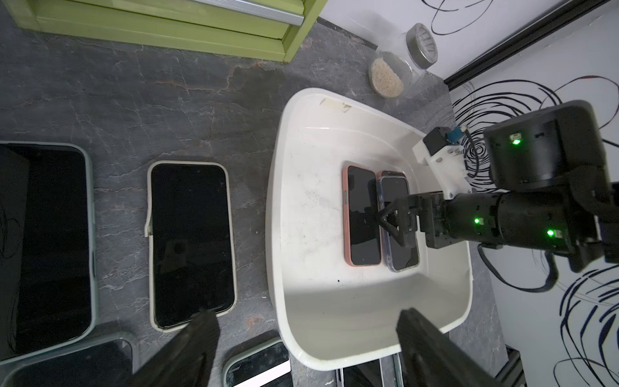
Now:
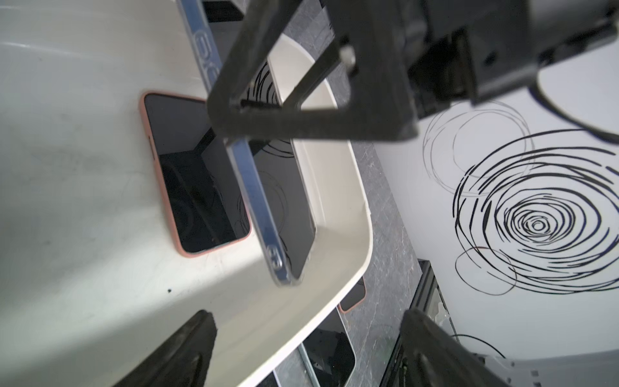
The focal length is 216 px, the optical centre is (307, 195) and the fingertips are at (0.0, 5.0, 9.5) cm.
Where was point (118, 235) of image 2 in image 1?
[325, 241]
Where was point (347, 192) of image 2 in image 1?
[455, 258]
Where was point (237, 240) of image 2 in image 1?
[372, 265]
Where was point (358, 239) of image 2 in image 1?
[457, 296]
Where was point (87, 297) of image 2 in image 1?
[310, 268]
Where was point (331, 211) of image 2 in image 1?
[436, 267]
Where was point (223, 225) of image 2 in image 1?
[368, 252]
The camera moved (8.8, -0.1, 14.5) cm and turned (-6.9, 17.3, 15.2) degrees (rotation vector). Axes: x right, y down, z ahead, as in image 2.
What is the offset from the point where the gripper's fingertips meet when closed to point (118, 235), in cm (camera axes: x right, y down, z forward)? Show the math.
Same point in image 1: (325, 241)
Lens distortion: small
Without the rotation = (325, 241) rotated by (6.9, -17.3, -15.2) degrees = (268, 217)
Shift in x = 268 − 118 = 150 px
Pixels from centre = 268 − 307 = -39 px
Depth = (focal length × move right − pixels from centre × move ahead) / shift = (216 × 8.8 − (-39) × 14.5) / 150 = (1900.8 − (-565.5)) / 150 = 2466.3 / 150 = 16.4 cm
Right of the camera ≈ -14.4 cm
Down from the camera ≈ 2.9 cm
From the fingertips = (right, down, depth) − fingertips = (-14.4, 2.9, 16.4) − (0.0, 5.0, 9.5) = (-14.4, -2.1, 6.9) cm
Would the fingertips close on that exact spot? no
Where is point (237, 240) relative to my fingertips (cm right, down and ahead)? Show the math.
Same point in image 1: (372, 265)
Lens distortion: small
Without the rotation = (372, 265) rotated by (6.9, -17.3, -15.2) degrees = (316, 225)
Shift in x = 316 − 237 = 79 px
Pixels from centre = 316 − 307 = 9 px
Depth = (focal length × move right − pixels from centre × move ahead) / shift = (216 × 8.8 − 9 × 14.5) / 79 = (1900.8 − 130.5) / 79 = 1770.3 / 79 = 22.4 cm
Right of the camera ≈ -7.2 cm
Down from the camera ≈ 4.4 cm
From the fingertips = (right, down, depth) − fingertips = (-7.2, 4.4, 22.4) − (0.0, 5.0, 9.5) = (-7.2, -0.6, 12.9) cm
Would the fingertips close on that exact spot? no
